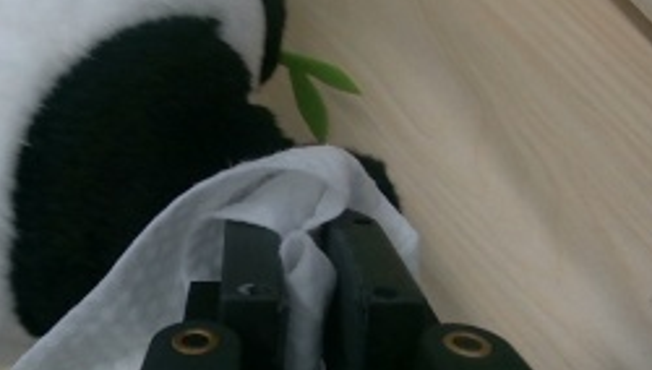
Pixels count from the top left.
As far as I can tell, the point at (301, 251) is 3.7 inches from the camera.
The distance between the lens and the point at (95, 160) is 4.5 inches.
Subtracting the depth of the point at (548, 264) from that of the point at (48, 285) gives -4.1 inches.
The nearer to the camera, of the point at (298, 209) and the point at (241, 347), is the point at (241, 347).
